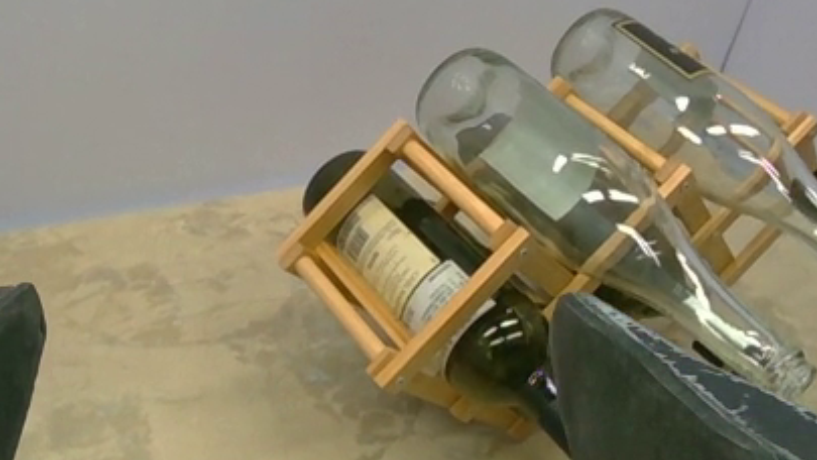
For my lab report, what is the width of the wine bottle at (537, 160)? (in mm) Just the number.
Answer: 69
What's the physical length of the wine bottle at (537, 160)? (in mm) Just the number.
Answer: 303
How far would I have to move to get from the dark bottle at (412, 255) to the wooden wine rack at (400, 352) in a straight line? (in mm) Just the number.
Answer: 75
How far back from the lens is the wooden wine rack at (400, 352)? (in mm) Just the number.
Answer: 511
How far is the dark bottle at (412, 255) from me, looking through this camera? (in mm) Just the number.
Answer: 565
